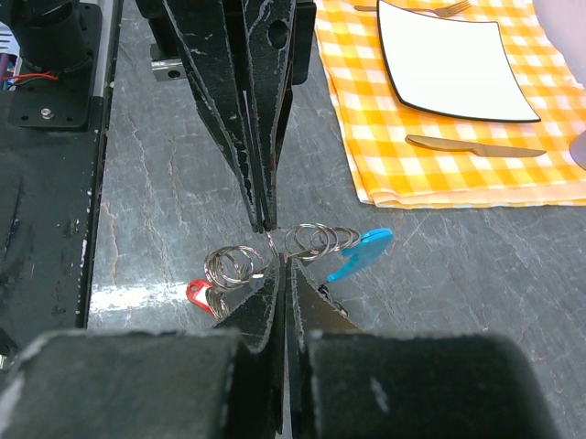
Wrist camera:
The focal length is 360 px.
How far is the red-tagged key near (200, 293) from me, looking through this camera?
31.5 centimetres
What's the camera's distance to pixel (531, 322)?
37.3 centimetres
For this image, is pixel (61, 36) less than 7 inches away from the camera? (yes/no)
no
